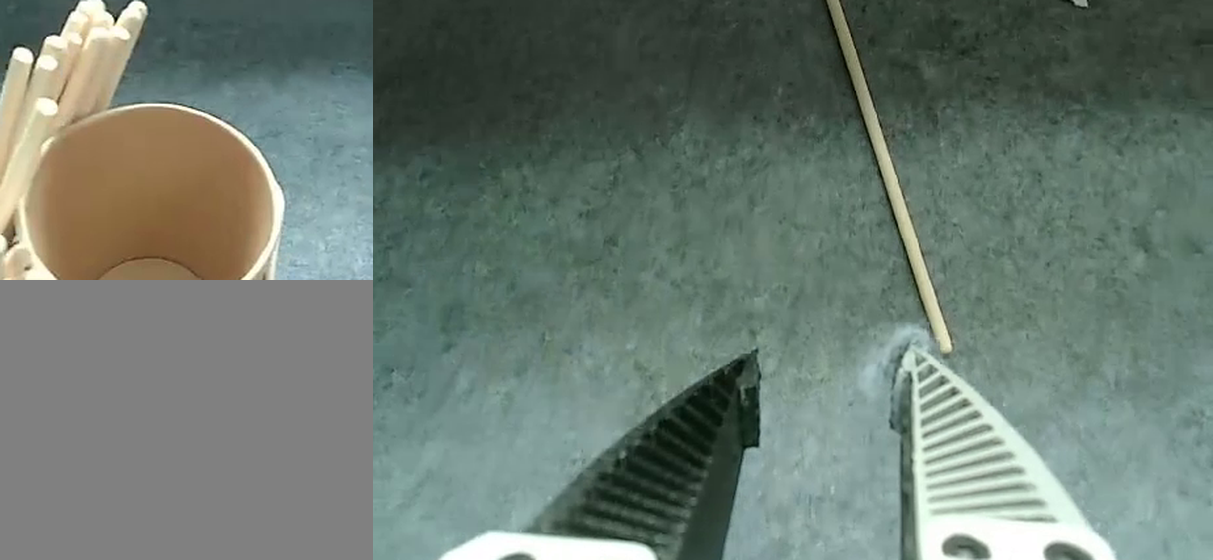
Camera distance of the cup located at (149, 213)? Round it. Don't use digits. twenty-six centimetres
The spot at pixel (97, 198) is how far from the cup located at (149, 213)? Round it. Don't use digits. three centimetres
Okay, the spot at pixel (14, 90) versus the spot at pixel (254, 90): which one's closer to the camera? the spot at pixel (14, 90)
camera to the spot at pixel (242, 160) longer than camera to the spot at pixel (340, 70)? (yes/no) no
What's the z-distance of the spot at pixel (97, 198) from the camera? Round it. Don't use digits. twenty-four centimetres
